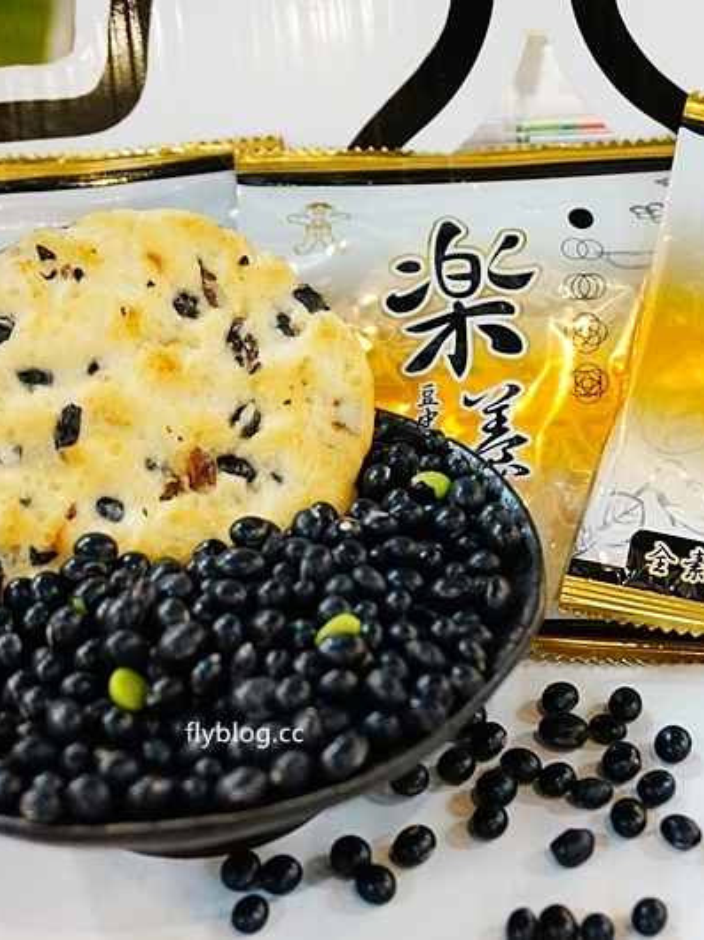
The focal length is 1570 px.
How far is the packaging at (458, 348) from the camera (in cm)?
39.1
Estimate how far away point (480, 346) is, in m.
0.383
